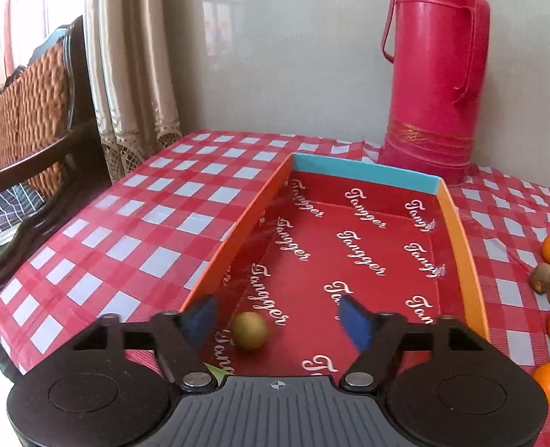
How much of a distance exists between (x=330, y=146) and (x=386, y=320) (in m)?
0.41

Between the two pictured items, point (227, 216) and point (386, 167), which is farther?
point (227, 216)

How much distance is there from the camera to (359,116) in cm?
48.1

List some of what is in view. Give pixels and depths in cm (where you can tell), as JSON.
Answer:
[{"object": "small green-brown fruit", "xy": [249, 329], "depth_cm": 16.2}, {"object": "shallow red box", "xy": [366, 178], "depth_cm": 27.8}, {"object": "tall pink thermos", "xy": [431, 77], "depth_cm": 27.7}, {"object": "wicker chair", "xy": [27, 118]}]

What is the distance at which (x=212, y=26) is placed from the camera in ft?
1.53

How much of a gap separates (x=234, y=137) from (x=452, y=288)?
0.46 meters

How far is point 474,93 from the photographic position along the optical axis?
0.26m

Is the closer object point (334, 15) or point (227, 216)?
point (227, 216)

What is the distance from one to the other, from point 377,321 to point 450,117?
1.079 feet

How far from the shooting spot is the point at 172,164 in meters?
0.43

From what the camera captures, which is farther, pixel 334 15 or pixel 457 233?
pixel 334 15

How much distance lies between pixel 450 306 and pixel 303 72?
0.47 m

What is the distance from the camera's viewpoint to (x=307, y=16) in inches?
15.88

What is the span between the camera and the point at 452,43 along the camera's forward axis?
9.12 inches

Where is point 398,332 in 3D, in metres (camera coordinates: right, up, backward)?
(0.042, -0.037, -0.082)

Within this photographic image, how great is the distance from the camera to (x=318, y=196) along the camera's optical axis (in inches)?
12.18

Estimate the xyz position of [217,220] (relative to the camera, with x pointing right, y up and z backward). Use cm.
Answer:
(-6.3, 0.3, -29.6)

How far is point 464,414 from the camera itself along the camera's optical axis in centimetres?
3.8
